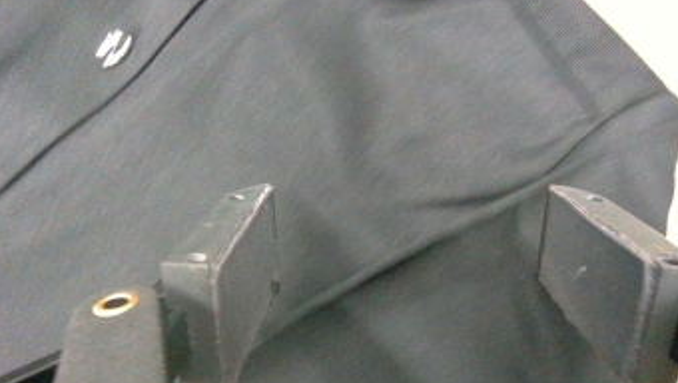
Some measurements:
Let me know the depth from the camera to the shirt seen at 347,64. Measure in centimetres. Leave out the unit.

12.9

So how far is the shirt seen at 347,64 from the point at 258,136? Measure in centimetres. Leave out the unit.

3.5

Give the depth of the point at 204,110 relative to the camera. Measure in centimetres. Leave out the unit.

12.6

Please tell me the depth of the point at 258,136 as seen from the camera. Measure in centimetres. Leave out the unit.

12.0

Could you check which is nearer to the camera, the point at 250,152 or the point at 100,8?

point at 250,152

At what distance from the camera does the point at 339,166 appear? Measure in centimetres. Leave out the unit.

11.5

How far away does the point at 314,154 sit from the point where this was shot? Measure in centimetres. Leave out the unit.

11.7

